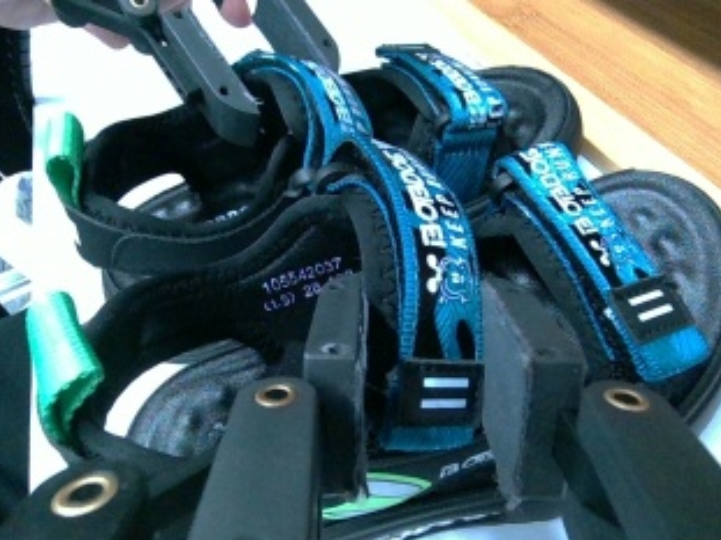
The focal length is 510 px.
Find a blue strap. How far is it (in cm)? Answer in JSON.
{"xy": [636, 307], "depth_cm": 12.0}
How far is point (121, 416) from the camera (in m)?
0.185
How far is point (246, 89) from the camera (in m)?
0.160
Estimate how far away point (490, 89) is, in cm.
16.0
